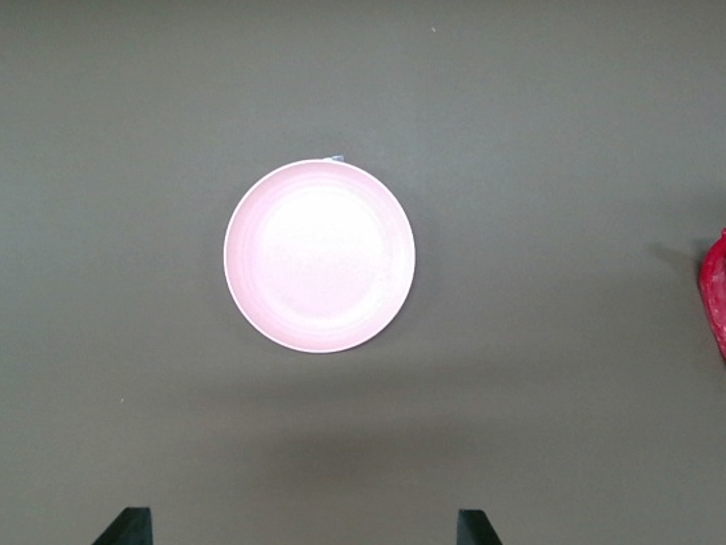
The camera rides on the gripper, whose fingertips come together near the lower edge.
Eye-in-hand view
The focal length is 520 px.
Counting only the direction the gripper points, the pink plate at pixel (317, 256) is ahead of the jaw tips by 392mm.
